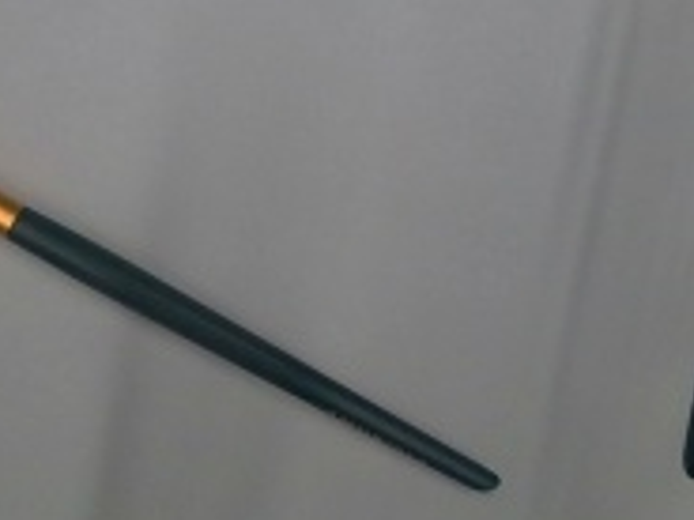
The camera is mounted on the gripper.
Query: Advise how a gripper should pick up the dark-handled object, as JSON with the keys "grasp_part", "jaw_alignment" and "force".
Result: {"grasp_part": "thicker part of the handle", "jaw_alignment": "close across the handle's narrow width", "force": "gentle"}
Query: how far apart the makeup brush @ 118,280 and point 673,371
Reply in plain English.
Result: ~11.7 centimeters
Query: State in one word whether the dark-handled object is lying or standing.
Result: Lying
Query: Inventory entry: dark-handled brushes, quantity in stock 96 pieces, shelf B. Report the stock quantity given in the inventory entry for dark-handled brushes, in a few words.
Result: 96 pieces
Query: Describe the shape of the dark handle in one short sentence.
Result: It is long, slender and straight, tapering to a rounded tip.
